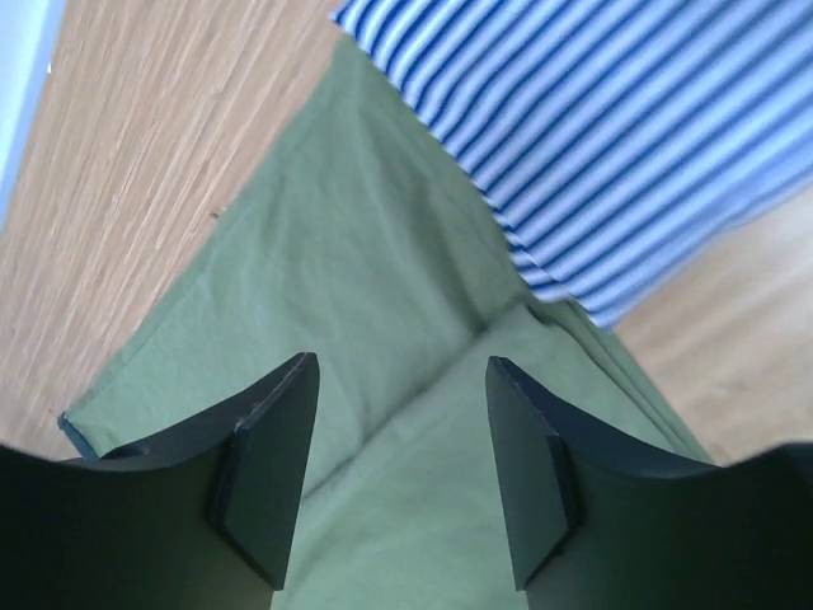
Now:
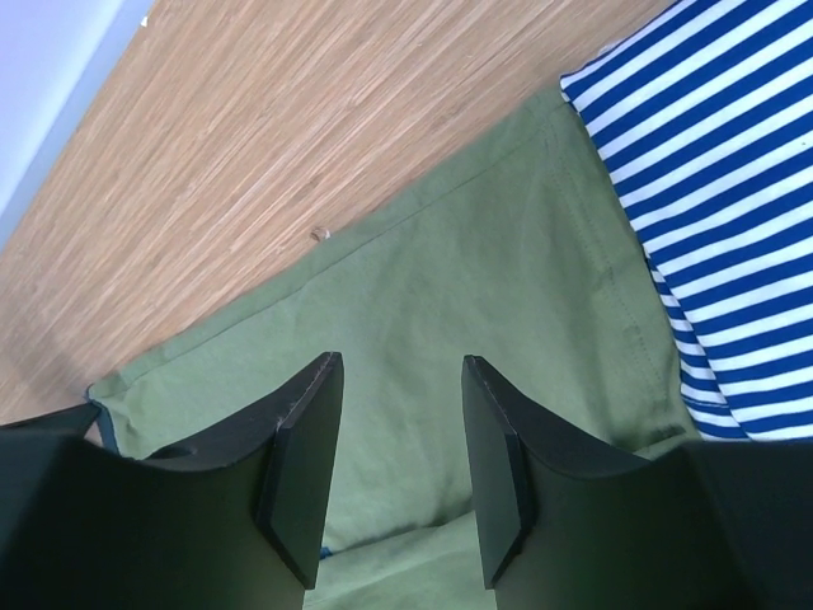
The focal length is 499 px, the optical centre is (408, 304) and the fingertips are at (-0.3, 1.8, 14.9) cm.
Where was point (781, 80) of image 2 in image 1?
out of view
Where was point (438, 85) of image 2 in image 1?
[276, 57]
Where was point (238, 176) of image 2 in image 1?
[147, 180]
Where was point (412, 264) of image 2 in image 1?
[288, 215]
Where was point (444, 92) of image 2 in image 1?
[282, 62]
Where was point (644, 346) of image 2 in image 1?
[479, 234]
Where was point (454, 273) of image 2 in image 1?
[324, 214]
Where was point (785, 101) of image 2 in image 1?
out of view
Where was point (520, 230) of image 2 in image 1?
[361, 160]
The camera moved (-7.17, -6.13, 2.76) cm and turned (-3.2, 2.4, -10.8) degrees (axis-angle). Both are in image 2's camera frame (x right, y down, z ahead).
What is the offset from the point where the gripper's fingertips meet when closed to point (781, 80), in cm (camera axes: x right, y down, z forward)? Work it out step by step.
Same point in image 1: out of view, so can't triangulate
Depth by eye ~ 14.7 cm
Right of the camera ~ 11.1 cm
Down from the camera ~ -6.7 cm
Offset = (right, down, depth) - fingertips = (11.1, -6.7, 14.7) - (-0.3, 1.8, 14.9) = (11.4, -8.5, -0.2) cm
Would closing now pinch that exact spot? no
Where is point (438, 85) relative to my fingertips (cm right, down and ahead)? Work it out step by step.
Same point in image 1: (276, 57)
Lens distortion: small
With the camera's turn undone = (276, 57) rotated by (3.2, -2.4, 10.8) degrees = (303, -5)
Shift in x = 303 - 438 = -135 px
Pixels from centre = 303 - 408 = -105 px
Depth = (focal length * move right - pixels from centre * move ahead) / shift = (499 * (-7.17) - (-105) * 2.76) / (-135) = (-3577.83 - (-289.8)) / (-135) = -3288.03 / (-135) = 24.4 cm
Right of the camera = (x - centre x) * depth / focal length = (438 - 408) * 24.4 / 499 = 1.5 cm
Down from the camera = (y - centre y) * depth / focal length = (85 - 304) * 24.4 / 499 = -10.7 cm
Offset = (right, down, depth) - fingertips = (1.5, -10.7, 24.4) - (-0.3, 1.8, 14.9) = (1.8, -12.5, 9.5) cm
Would closing now pinch that exact spot? no
